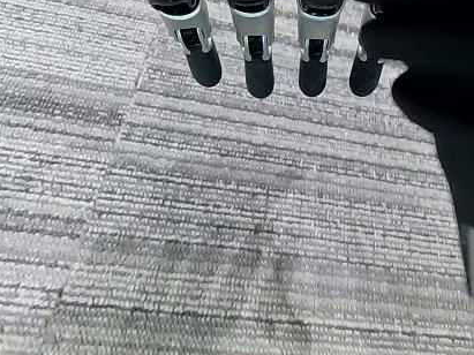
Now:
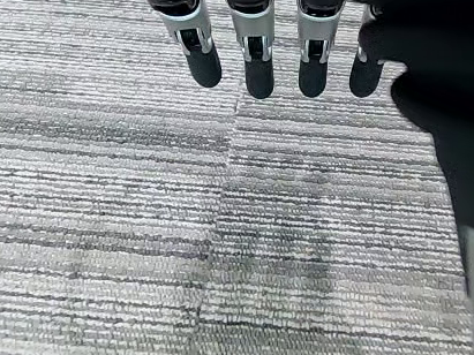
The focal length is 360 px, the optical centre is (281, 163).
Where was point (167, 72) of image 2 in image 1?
[62, 35]
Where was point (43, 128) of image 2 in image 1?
out of view
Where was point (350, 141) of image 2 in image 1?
[252, 128]
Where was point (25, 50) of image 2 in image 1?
out of view
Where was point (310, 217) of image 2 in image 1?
[200, 200]
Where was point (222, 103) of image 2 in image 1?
[121, 75]
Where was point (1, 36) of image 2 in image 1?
out of view
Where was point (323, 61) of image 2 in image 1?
on the gripper
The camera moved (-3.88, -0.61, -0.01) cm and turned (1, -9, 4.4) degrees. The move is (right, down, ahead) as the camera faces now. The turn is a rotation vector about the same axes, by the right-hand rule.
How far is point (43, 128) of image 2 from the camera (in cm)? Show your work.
In image 1: out of view, so can't triangulate
Estimated depth ~ 31.5 cm
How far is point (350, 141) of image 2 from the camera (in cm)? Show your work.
In image 1: (252, 128)
Lens distortion: small
Corrected for the turn = (252, 128) rotated by (-1, 9, -4.4) degrees = (306, 135)
Disparity in x = 306 - 350 = -44 px
Pixels from centre = 306 - 281 = 25 px
Depth = (focal length * move right - pixels from centre * move ahead) / disparity = (360 * (-3.88) - 25 * (-0.01)) / (-44) = (-1396.8 - (-0.25)) / (-44) = -1396.55 / (-44) = 31.7 cm
